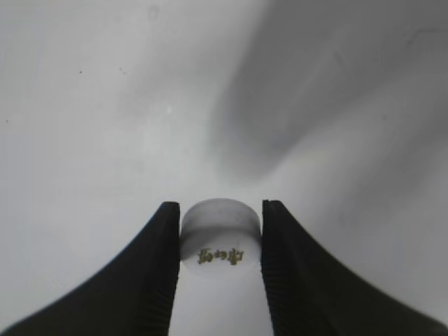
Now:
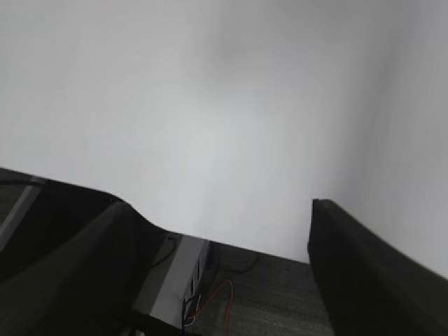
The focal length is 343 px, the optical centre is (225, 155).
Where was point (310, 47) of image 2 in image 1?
[258, 295]
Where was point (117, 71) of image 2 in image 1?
[4, 237]
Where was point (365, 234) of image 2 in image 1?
on the gripper
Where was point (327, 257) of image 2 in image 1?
on the gripper
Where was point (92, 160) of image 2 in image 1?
out of view
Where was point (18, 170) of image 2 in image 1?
out of view
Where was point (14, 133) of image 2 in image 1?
out of view
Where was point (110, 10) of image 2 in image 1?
[5, 177]
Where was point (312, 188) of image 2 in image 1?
out of view
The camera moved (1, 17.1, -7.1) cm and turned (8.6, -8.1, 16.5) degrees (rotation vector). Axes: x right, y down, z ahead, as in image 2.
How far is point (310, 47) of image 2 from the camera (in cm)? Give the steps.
In image 1: (258, 295)
Lens distortion: small
Without the rotation = (258, 295) rotated by (-8.6, 8.1, -16.5) degrees = (363, 340)
Shift in y = 340 − 47 = 293 px
Pixels from centre = 340 − 155 = 185 px
Depth = (focal length × move down − pixels from centre × move ahead) ÷ shift = (343 × 17.1 − 185 × (-7.1)) ÷ 293 = (5865.3 − (-1313.5)) ÷ 293 = 7178.8 ÷ 293 = 24.5 cm
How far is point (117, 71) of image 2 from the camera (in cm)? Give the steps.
In image 1: (4, 237)
Lens distortion: small
Without the rotation = (4, 237) rotated by (-8.6, 8.1, -16.5) degrees = (94, 338)
Shift in y = 338 − 71 = 267 px
Pixels from centre = 338 − 155 = 183 px
Depth = (focal length × move down − pixels from centre × move ahead) ÷ shift = (343 × 17.1 − 183 × (-7.1)) ÷ 267 = (5865.3 − (-1299.3)) ÷ 267 = 7164.6 ÷ 267 = 26.8 cm
